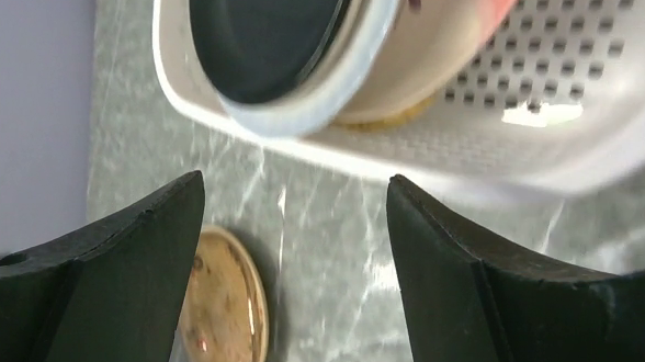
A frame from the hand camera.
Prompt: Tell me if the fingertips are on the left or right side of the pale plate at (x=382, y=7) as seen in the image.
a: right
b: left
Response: b

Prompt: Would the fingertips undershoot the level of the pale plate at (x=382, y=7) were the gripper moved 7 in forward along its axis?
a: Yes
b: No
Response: b

